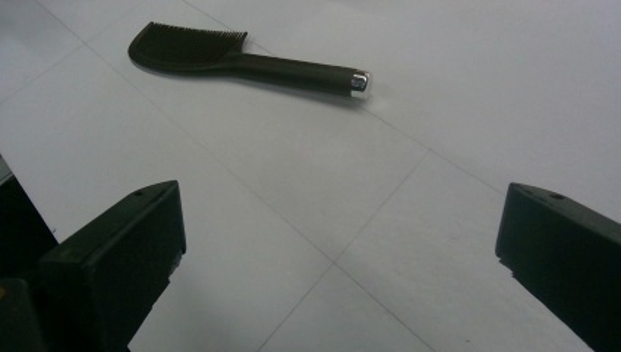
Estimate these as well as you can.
### To centre the comb in a zoomed-in view, which direction should the image itself be dragged, right or left?
right

### Could the gripper sweep through the whole right half of the photo and hit the comb?
no

